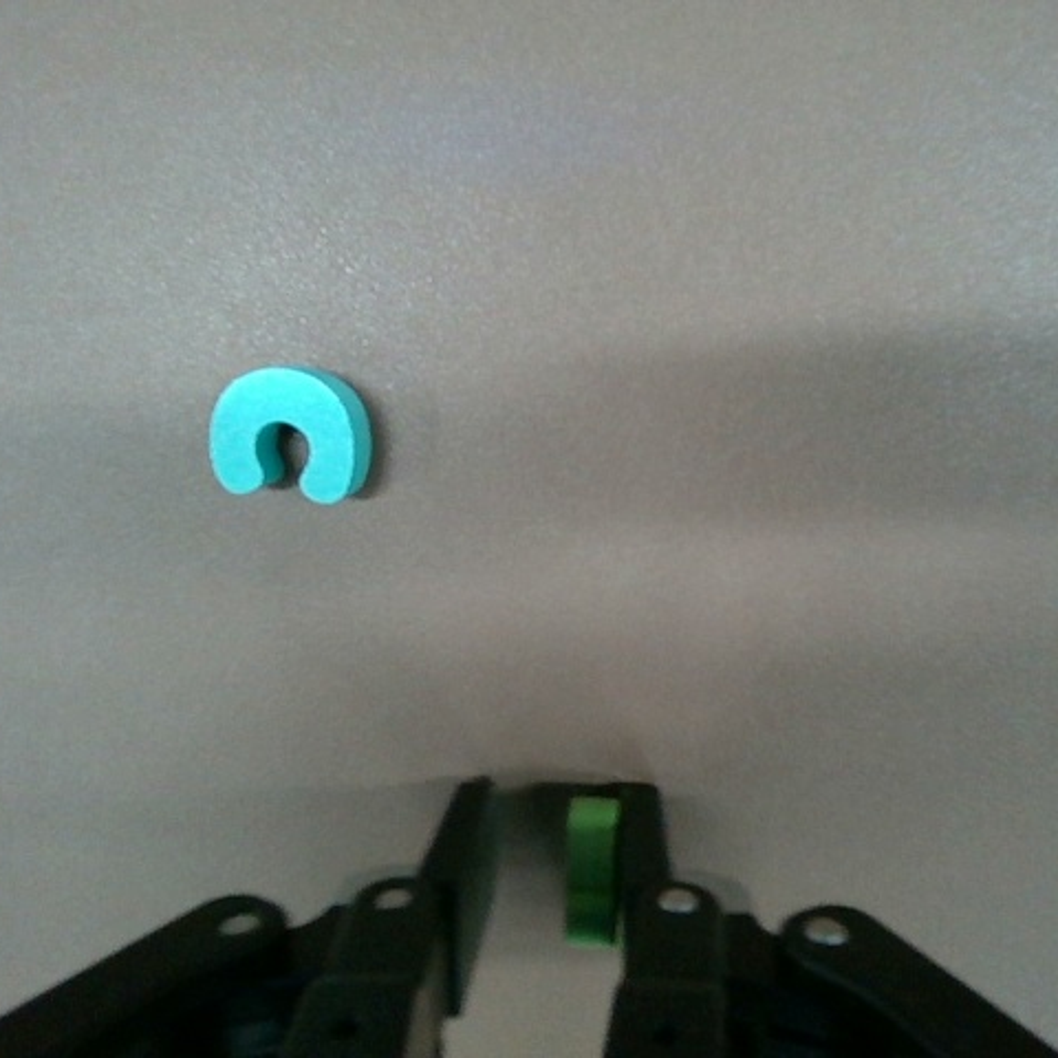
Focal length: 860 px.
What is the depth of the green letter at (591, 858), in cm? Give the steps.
Physical size ≈ 2.4 cm
Edge pixels: (590, 944), (593, 796)
Apparent size = √((593 - 590)² + (944 - 796)²) = 148 px
Depth = focal length × physical size / apparent size = 860 × 2.4 / 148 = 13.9 cm
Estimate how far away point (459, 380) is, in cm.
14.2
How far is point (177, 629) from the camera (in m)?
0.155
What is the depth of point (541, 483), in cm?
14.5
